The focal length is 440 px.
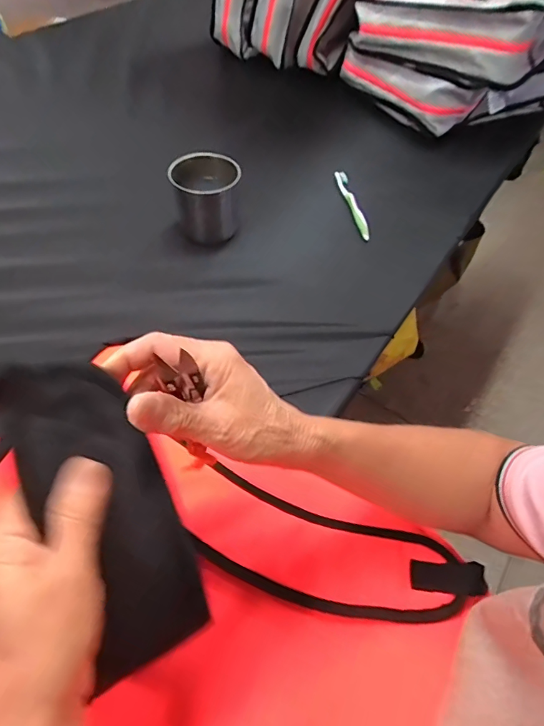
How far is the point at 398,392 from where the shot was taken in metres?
1.434

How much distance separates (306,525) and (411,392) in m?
1.116

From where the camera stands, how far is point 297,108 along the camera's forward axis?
3.836 feet

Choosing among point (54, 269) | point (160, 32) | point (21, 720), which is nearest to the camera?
point (21, 720)

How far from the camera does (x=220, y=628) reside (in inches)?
14.21

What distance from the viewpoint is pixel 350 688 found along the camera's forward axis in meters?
0.338

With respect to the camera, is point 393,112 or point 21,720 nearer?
point 21,720

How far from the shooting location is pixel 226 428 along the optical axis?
26.3 centimetres

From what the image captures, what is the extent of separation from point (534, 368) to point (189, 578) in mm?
1685

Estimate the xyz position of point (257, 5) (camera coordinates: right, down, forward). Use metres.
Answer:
(-0.031, -0.781, 0.963)

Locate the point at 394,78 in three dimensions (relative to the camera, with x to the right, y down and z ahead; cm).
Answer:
(25.0, -58.0, 89.7)

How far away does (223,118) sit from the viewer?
49.98 inches

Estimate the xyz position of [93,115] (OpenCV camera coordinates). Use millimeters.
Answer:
(-317, -440, 784)

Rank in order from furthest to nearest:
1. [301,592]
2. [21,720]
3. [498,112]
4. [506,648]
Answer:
[498,112] → [301,592] → [506,648] → [21,720]

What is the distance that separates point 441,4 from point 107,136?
2.272 feet

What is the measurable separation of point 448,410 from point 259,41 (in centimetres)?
118.3

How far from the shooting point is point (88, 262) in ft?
2.111

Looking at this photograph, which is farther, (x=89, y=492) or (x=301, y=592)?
(x=301, y=592)

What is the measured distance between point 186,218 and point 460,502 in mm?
536

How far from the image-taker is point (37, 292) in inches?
24.16

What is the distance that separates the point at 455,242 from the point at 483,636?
0.635 m

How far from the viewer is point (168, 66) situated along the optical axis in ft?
3.996

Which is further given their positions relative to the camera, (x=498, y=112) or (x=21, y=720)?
(x=498, y=112)
